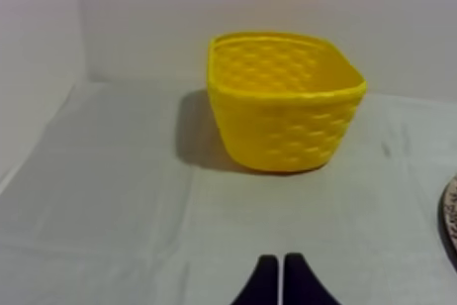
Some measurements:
Give me the range from the camera to the yellow basket. Answer in centimeters.
Answer:
~39.2 cm
How broad is the yellow basket in centimeters?
Answer:
~16.9 cm
